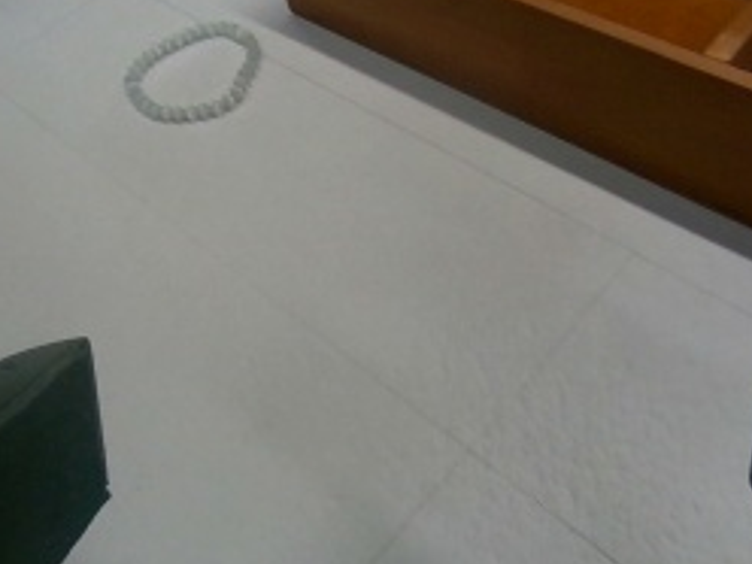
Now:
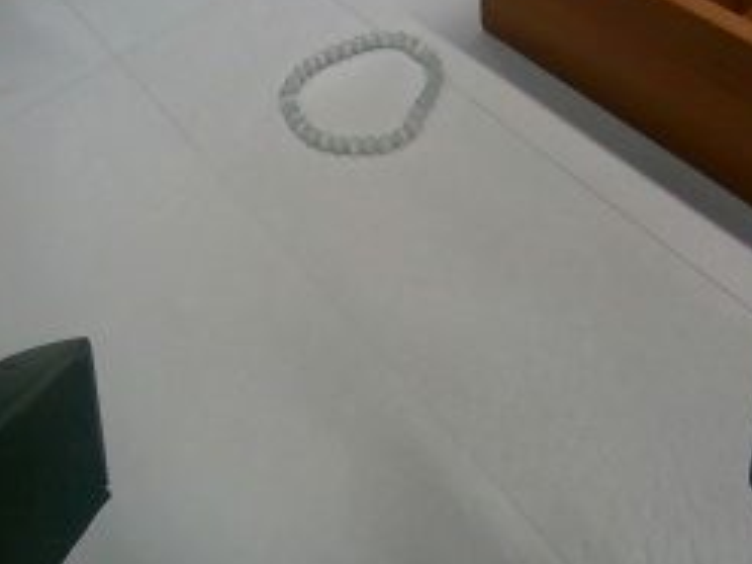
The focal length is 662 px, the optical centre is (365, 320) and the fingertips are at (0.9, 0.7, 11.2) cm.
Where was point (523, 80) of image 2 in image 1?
[327, 47]
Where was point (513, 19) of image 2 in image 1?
[316, 2]
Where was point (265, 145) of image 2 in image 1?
[117, 125]
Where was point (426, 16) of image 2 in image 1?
[243, 8]
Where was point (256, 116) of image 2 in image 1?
[106, 103]
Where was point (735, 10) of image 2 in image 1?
out of view
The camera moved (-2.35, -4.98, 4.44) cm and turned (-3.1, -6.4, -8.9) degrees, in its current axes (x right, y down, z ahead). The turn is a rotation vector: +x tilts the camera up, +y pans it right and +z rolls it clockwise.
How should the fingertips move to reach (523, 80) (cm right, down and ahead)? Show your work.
In image 1: (327, 47)
Lens distortion: small
Without the rotation = (327, 47) rotated by (3.1, 6.4, 8.9) degrees = (447, 6)
Parallax in x = 447 − 523 = -76 px
Pixels from centre = 447 − 365 = 82 px
Depth = (focal length × move right − pixels from centre × move ahead) / parallax = (662 × (-2.35) − 82 × 4.44) / (-76) = (-1555.7 − 364.08) / (-76) = -1919.78 / (-76) = 25.3 cm
Right of the camera = (x − centre x) × depth / focal length = (523 − 365) × 25.3 / 662 = 6.0 cm
Down from the camera = (y − centre y) × depth / focal length = (80 − 320) × 25.3 / 662 = -9.2 cm
Offset = (right, down, depth) − fingertips = (6.0, -9.2, 25.3) − (0.9, 0.7, 11.2) = (5.1, -9.9, 14.1) cm
If I closed now, would that point be between the fingertips? no
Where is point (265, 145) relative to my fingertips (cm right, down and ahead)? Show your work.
In image 1: (117, 125)
Lens distortion: small
Without the rotation = (117, 125) rotated by (3.1, 6.4, 8.9) degrees = (229, 62)
Parallax in y = 62 − 145 = -83 px
Pixels from centre = 62 − 320 = -258 px
Depth = (focal length × move down − pixels from centre × move ahead) / parallax = (662 × (-4.98) − (-258) × 4.44) / (-83) = (-3296.76 − (-1145.52)) / (-83) = -2151.24 / (-83) = 25.9 cm
Right of the camera = (x − centre x) × depth / focal length = (265 − 365) × 25.9 / 662 = -3.9 cm
Down from the camera = (y − centre y) × depth / focal length = (145 − 320) × 25.9 / 662 = -6.8 cm
Offset = (right, down, depth) − fingertips = (-3.9, -6.8, 25.9) − (0.9, 0.7, 11.2) = (-4.8, -7.5, 14.7) cm
If I closed now, would that point be between the fingertips? no
